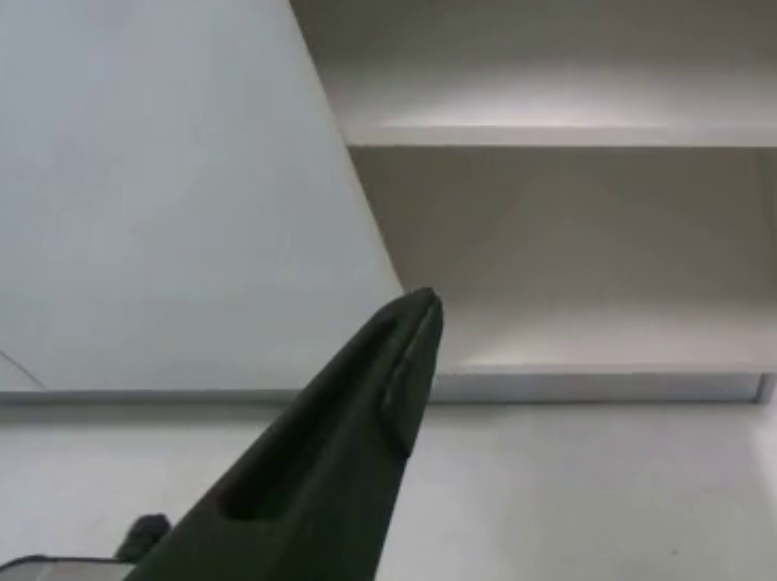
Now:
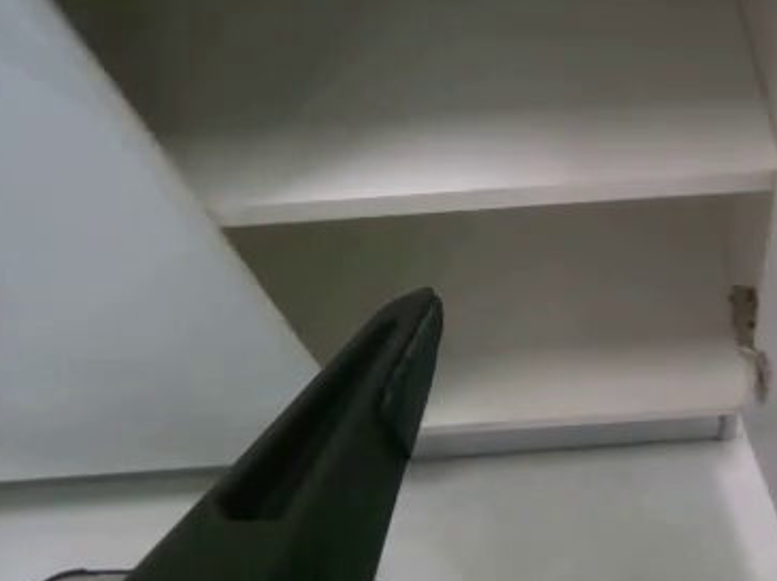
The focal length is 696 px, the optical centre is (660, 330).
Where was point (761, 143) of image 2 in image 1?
out of view
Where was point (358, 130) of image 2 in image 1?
[472, 70]
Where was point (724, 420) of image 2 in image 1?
[765, 380]
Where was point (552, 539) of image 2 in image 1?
[595, 484]
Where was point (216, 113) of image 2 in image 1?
[337, 46]
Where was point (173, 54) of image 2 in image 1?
out of view
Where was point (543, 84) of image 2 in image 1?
[642, 41]
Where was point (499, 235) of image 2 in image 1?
[557, 196]
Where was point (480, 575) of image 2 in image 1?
[525, 513]
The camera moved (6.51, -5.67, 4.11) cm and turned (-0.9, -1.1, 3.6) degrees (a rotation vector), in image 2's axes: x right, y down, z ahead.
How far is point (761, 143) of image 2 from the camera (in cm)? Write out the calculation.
In image 1: out of view, so can't triangulate
Depth ≈ 44.6 cm
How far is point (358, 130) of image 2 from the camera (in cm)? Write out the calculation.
In image 1: (472, 70)
Lens distortion: small
Without the rotation = (472, 70) rotated by (0.9, 1.1, -3.6) degrees = (469, 71)
Shift in x = 469 - 358 = 111 px
Pixels from centre = 469 - 660 = -191 px
Depth = (focal length × move right - pixels from centre × move ahead) / shift = (696 × 6.51 - (-191) × 4.11) / 111 = (4530.96 - (-785.01)) / 111 = 5315.97 / 111 = 47.9 cm
